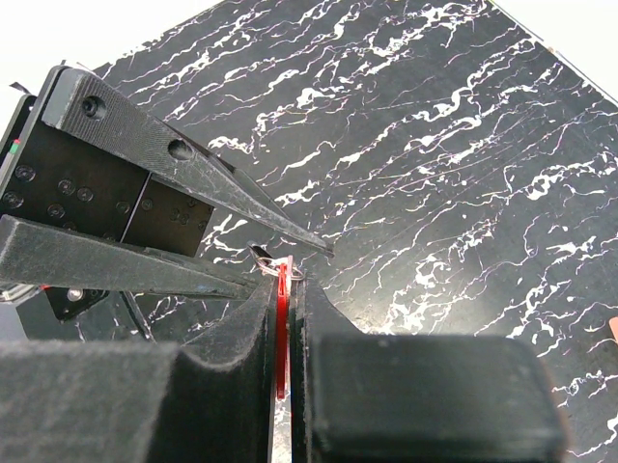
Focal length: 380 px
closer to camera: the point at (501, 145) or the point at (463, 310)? The point at (463, 310)
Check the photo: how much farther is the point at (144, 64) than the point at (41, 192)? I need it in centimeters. Around 47.8 cm
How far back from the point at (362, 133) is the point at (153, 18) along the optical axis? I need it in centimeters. Around 8.6 cm
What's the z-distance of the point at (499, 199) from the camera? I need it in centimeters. Around 49.6 cm
